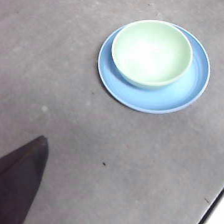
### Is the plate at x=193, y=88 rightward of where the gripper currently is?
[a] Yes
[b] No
a

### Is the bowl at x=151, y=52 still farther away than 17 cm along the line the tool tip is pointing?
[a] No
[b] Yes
b

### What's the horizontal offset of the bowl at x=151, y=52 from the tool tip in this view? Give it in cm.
0.7 cm left

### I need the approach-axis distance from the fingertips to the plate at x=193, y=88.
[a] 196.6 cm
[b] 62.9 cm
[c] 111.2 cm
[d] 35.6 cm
d

